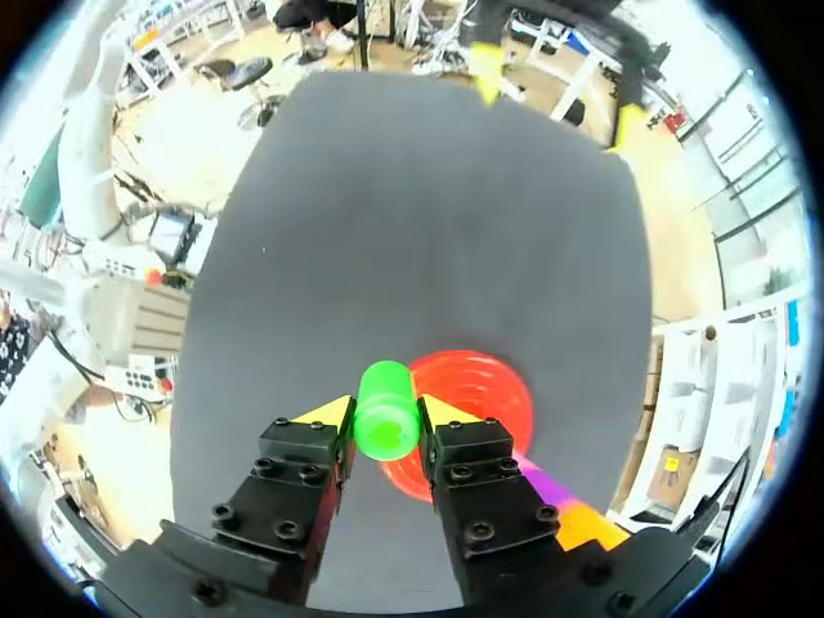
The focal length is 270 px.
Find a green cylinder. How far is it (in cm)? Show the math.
Location: (383, 410)
Edge pixels: (355, 411), (419, 411)
Apparent size = 419 − 355 = 64 px
Actual size ≈ 2.3 cm
Distance from the camera = focal length × actual size ÷ apparent size = 270 × 2.3 ÷ 64 = 9.7 cm
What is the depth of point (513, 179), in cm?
31.9
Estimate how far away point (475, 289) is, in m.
0.290
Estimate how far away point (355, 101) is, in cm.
34.1
